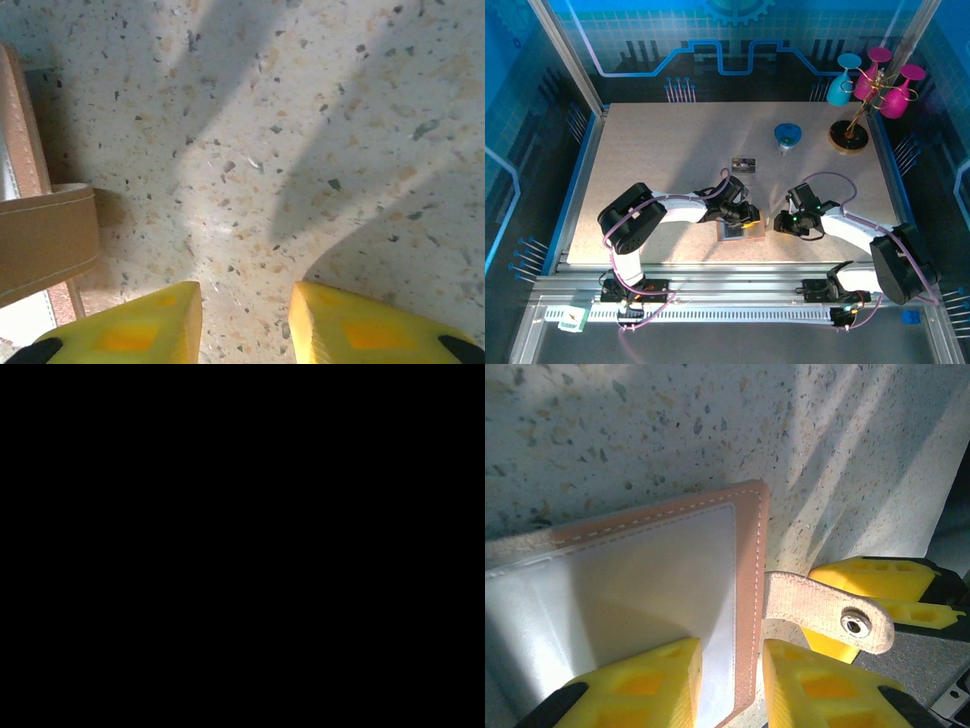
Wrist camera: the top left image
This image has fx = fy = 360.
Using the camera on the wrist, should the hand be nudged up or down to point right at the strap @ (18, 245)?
up
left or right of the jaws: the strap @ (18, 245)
left
